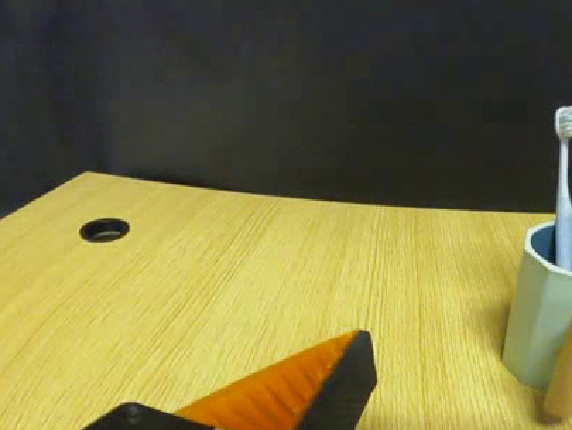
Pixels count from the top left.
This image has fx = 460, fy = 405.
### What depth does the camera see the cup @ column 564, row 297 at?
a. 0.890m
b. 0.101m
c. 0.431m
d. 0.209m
d. 0.209m

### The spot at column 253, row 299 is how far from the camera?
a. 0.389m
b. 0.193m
a. 0.389m

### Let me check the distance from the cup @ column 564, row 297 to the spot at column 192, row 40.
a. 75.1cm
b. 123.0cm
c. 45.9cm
c. 45.9cm

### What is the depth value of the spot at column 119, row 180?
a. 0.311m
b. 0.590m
b. 0.590m

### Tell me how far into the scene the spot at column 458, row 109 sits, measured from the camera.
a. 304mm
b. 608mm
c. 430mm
c. 430mm

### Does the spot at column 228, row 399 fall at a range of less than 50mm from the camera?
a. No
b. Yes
a. No

